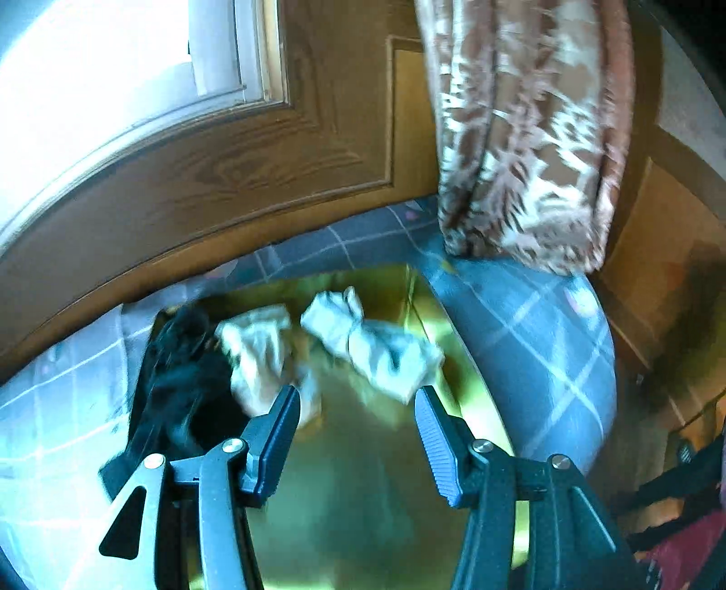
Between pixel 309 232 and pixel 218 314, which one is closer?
pixel 218 314

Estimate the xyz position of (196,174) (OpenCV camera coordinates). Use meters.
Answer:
(-0.189, -0.162, 0.260)

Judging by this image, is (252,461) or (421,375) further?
(421,375)

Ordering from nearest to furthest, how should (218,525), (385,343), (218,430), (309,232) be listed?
(218,525)
(218,430)
(385,343)
(309,232)

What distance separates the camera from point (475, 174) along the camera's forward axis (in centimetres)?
27.9

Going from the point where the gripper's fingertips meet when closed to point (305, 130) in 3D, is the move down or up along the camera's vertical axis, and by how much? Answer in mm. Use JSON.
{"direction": "up", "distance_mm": 255}

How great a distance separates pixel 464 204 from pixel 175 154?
35.3 centimetres

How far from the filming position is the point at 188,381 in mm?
189

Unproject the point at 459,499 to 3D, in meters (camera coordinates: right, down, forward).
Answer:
(0.028, 0.051, 0.061)

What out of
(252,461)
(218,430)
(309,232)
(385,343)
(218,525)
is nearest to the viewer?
(218,525)

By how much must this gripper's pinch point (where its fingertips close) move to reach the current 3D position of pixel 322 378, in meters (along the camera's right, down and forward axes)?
(-0.034, 0.027, 0.130)

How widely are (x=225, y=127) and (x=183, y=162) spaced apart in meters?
0.063

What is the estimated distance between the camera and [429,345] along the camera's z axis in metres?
0.246

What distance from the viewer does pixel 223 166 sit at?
27.0 cm

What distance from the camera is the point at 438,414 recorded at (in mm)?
94

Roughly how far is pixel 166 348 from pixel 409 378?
0.218 meters

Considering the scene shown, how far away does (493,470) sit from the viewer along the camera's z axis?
6.3 centimetres

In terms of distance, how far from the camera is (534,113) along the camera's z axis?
0.190 m

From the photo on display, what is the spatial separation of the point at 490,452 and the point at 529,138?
1.002ft

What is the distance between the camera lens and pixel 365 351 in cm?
24.4

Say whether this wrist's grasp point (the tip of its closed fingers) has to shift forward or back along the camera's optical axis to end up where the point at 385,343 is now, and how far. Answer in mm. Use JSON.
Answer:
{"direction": "forward", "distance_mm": 120}

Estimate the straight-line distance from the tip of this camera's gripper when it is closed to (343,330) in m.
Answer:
0.131

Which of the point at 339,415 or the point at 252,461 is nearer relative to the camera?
the point at 252,461

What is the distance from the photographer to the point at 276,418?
0.089 m

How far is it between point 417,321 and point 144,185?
1.160ft

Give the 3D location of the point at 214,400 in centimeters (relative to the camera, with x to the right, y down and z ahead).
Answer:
(-11.0, 6.6, 18.8)

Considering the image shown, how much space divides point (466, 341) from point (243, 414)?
0.738ft
